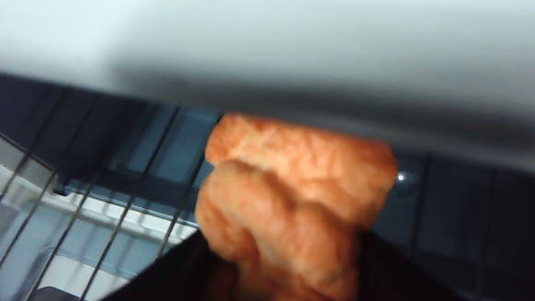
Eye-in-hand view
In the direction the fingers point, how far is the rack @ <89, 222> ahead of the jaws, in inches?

~3.5 inches

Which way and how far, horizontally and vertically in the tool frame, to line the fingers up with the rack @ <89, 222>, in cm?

left 10.3 centimeters, then down 5.2 centimeters

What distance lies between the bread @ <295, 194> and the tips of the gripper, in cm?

~3.2 centimeters

